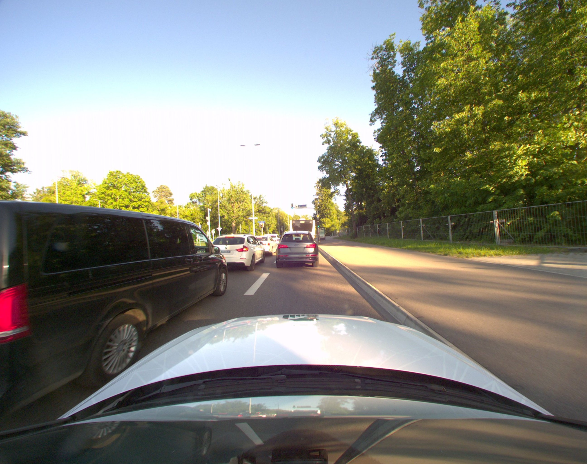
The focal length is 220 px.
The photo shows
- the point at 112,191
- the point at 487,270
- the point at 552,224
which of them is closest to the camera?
the point at 487,270

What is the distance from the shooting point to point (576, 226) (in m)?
10.3

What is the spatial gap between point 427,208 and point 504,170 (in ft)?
23.3

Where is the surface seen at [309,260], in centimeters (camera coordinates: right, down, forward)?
(48, 120, 891)

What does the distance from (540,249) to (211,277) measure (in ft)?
42.8

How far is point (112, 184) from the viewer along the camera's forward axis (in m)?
60.5

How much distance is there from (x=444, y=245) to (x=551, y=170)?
579 centimetres

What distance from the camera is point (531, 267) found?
21.6ft

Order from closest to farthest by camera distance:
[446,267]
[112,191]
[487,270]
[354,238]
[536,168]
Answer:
1. [487,270]
2. [446,267]
3. [536,168]
4. [354,238]
5. [112,191]

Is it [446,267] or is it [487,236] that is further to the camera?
[487,236]

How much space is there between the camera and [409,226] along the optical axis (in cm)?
2322

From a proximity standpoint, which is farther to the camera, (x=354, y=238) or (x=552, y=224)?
(x=354, y=238)

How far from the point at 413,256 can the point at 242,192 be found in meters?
55.6

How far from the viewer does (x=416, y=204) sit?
22.7 metres

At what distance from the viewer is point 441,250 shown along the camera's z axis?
11485 millimetres

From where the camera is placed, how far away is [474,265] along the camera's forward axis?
726 cm

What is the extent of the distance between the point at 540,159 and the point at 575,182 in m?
1.92

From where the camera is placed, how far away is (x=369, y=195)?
3476 cm

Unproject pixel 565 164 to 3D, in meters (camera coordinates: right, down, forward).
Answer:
(13.67, -3.34, 11.20)

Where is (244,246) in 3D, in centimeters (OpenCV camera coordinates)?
(-209, 60, 861)

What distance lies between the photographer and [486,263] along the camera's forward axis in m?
7.50

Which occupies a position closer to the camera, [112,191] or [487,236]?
[487,236]

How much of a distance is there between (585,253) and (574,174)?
15.4ft
